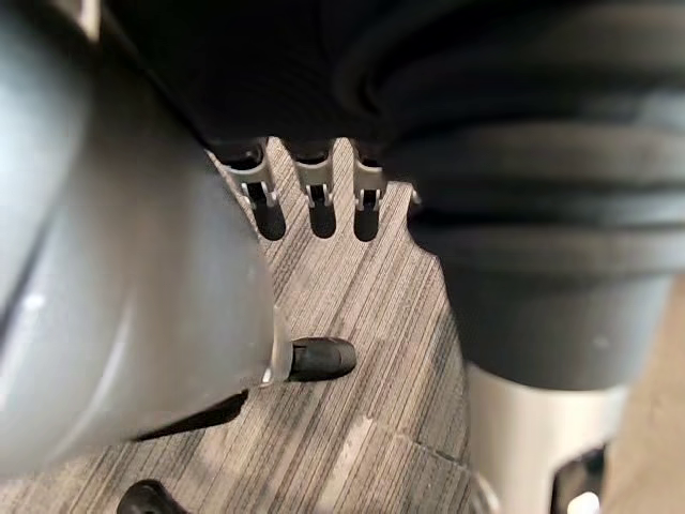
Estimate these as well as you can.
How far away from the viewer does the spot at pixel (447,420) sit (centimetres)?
53.6cm.
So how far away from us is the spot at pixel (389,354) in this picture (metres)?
0.551m.
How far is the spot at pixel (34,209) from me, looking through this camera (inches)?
2.7in.
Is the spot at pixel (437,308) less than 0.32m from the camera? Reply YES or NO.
NO.
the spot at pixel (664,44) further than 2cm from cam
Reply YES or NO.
YES.
